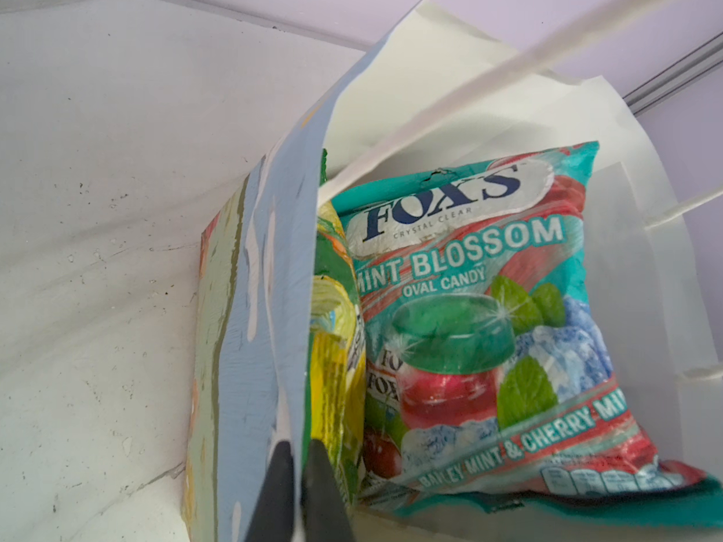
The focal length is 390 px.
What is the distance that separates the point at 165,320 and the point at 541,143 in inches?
11.28

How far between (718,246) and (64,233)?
2.932 feet

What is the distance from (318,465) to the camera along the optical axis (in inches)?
3.37

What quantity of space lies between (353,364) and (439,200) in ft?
0.260

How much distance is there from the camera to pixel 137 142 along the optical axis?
1.087 feet

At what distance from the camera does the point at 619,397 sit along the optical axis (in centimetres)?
15.1

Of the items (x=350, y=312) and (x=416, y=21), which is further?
(x=350, y=312)

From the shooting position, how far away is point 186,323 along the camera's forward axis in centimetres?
31.3

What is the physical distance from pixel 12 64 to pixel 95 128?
8.8 cm

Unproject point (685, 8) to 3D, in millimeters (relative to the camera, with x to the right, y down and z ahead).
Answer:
(441, -343, 590)

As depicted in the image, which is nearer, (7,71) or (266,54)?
(7,71)

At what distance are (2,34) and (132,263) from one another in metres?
0.236

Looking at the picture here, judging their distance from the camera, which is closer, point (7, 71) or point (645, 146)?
point (645, 146)

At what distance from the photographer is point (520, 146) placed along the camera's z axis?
0.644ft

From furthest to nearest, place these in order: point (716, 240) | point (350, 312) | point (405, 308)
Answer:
point (716, 240)
point (405, 308)
point (350, 312)

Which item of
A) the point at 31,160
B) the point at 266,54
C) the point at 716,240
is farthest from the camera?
the point at 716,240

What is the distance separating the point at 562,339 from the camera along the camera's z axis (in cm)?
15.7

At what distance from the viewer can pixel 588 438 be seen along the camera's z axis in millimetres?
154

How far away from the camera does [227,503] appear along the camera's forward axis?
5.53 inches

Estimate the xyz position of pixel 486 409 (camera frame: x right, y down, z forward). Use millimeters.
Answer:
(46, 49, 162)

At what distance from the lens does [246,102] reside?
39.9cm

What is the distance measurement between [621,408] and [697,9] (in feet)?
2.299

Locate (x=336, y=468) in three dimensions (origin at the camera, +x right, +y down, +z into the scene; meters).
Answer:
(-0.011, 0.067, 0.149)
